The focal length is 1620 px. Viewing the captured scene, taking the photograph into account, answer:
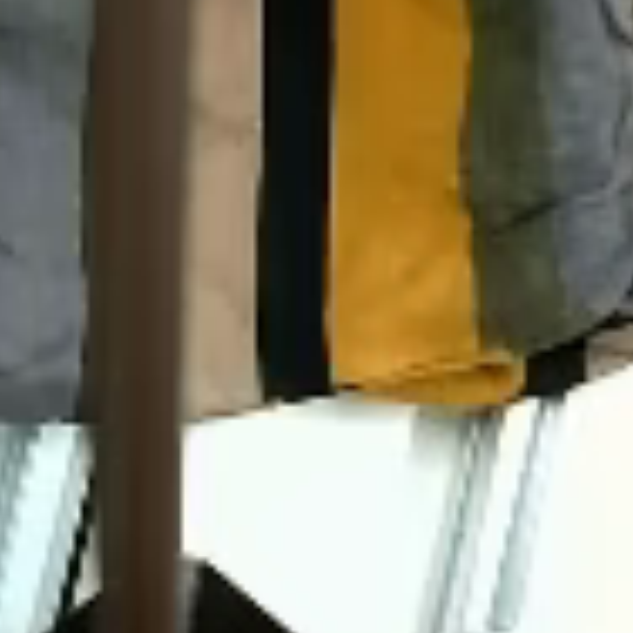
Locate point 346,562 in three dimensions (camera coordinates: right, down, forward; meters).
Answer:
(0.006, 0.052, 0.345)

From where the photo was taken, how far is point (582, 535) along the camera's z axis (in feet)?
1.191

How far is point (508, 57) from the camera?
307mm

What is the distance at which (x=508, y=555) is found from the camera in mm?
354

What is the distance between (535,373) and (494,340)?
0.71 inches

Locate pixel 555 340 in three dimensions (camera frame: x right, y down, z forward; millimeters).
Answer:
(45, 5, 317)

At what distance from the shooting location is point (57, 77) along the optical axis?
1.018 ft

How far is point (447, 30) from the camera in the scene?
1.033ft

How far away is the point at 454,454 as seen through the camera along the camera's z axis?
353mm

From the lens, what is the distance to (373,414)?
13.64 inches

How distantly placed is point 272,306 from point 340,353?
0.016 meters

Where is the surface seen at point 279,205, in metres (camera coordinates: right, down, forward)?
(-0.007, -0.022, 0.322)

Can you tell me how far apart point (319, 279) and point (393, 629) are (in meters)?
0.082

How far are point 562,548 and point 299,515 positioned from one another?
61mm

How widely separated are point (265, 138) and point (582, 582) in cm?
12.3

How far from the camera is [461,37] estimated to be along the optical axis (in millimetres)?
313

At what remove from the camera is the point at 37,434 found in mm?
327

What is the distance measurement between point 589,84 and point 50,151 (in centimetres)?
10.0
